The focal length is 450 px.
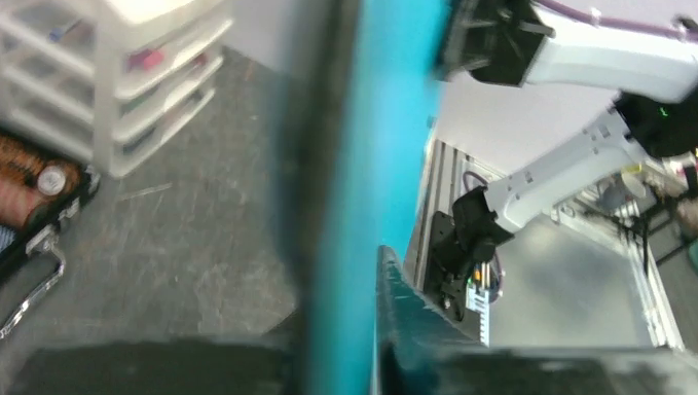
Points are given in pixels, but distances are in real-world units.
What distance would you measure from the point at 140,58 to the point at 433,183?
529 mm

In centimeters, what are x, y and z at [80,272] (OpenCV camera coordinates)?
(-28.8, 8.0, 49.1)

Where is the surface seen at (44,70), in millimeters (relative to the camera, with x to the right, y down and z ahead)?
(-344, -144, 520)

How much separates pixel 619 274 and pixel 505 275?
331 millimetres

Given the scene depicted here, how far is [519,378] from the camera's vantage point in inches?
1.24

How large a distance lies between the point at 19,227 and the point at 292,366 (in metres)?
0.543

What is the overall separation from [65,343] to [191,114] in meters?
0.362

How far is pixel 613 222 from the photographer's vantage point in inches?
39.72

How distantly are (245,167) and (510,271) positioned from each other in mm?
485

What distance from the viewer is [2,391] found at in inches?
15.95

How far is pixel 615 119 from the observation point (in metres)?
0.490

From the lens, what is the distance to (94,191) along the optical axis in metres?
0.537

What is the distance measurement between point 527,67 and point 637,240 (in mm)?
827

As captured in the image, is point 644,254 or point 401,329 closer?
point 401,329

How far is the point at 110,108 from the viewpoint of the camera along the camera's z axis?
19.53 inches

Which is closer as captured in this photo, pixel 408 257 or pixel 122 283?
pixel 122 283

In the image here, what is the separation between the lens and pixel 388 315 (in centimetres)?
8.7

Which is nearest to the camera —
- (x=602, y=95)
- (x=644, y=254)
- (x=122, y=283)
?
(x=122, y=283)

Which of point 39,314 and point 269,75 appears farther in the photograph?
point 269,75

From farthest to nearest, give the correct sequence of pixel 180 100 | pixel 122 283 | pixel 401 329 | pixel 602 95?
1. pixel 602 95
2. pixel 180 100
3. pixel 122 283
4. pixel 401 329

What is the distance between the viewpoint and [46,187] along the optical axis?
50.9 centimetres

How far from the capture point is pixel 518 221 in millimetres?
587

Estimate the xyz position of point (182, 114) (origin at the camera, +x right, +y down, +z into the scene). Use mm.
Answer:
(-241, -121, 660)
